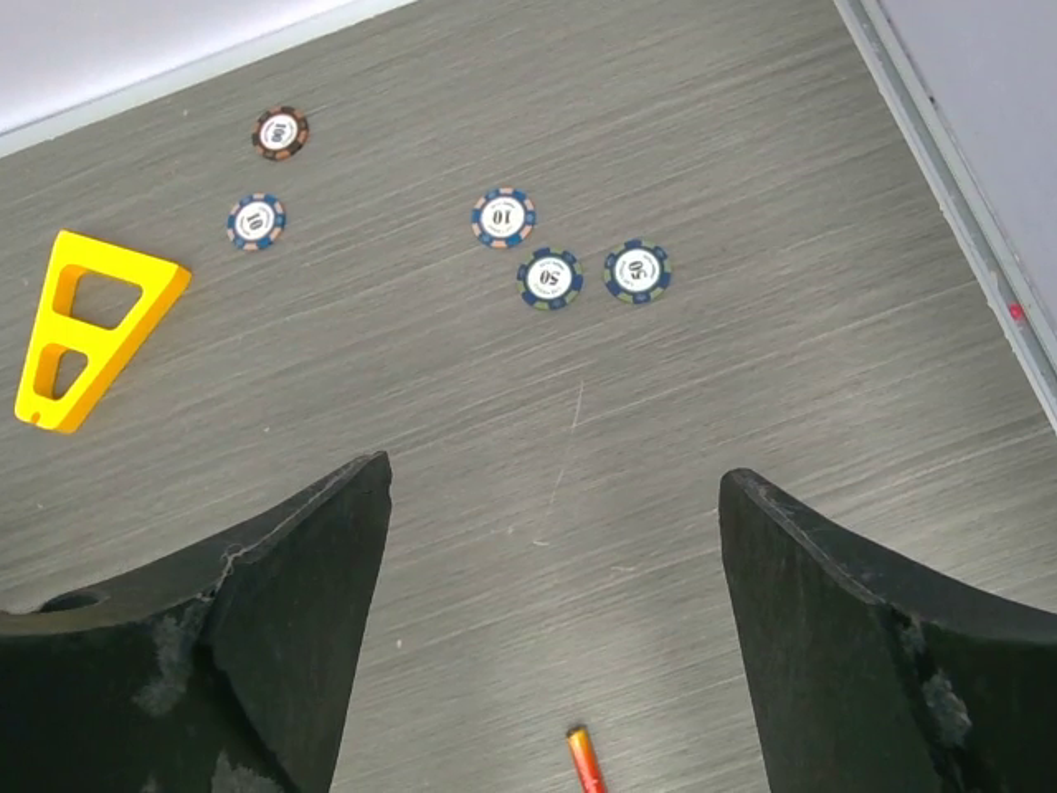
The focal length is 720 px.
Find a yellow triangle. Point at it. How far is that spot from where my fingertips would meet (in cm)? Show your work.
Where the fingertips would meet: pixel (550, 480), depth ≈ 14.9 cm
Yellow triangle: pixel (94, 324), depth ≈ 46.7 cm
Ahead = object depth - fingertip depth = 46.7 - 14.9 = 31.8 cm
Right of the fingertips ≈ -30.8 cm
Down from the fingertips ≈ -6.6 cm
Distance = sqrt(ahead^2 + right^2 + down^2) = sqrt(31.8^2 + (-30.8)^2 + (-6.6)^2) = 44.8 cm
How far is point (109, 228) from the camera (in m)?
0.487
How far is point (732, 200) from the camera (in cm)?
43.3
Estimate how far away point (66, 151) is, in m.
0.508
